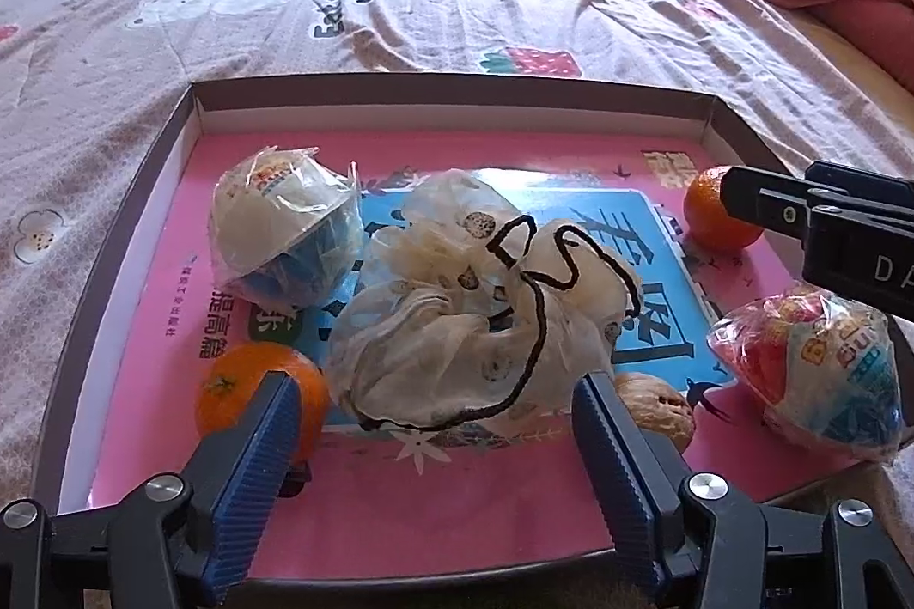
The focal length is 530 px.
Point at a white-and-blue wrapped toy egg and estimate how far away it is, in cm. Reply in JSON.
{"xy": [288, 231], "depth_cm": 13.7}
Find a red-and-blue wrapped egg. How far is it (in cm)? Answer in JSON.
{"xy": [812, 368], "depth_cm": 12.8}
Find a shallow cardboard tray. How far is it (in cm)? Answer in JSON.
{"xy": [451, 94], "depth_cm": 26.6}
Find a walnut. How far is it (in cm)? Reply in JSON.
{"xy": [657, 403], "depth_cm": 13.4}
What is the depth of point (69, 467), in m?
0.115
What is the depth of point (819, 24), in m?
0.587
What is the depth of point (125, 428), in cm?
14.2
